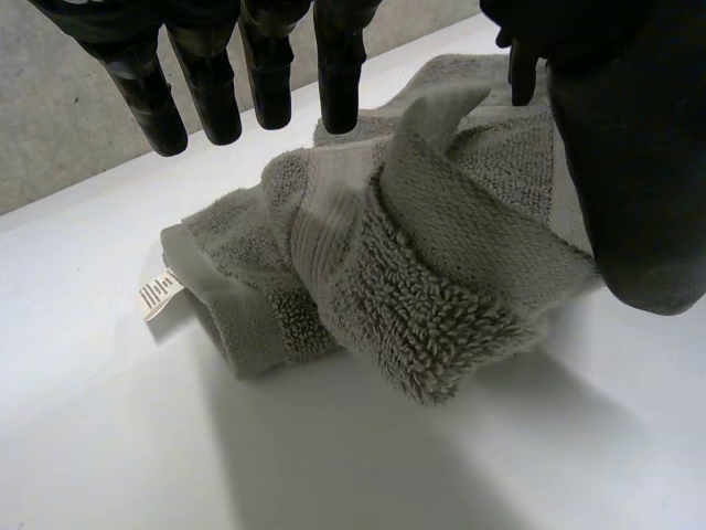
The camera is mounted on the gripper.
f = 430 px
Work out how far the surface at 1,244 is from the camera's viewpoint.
The surface at 1,244 sits 44.7 centimetres from the camera.
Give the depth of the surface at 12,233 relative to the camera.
The camera sees the surface at 12,233 at a depth of 46.6 centimetres.
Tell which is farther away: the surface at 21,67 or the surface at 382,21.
Between the surface at 382,21 and the surface at 21,67, the one that lies farther from the camera is the surface at 382,21.
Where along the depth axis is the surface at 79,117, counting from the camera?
In this image, the depth of the surface at 79,117 is roughly 60.8 centimetres.
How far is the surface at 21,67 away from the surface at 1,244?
The real-world distance between the surface at 21,67 and the surface at 1,244 is approximately 26.9 centimetres.
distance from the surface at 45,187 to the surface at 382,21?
Going straight from the surface at 45,187 to the surface at 382,21 covers 59.9 centimetres.
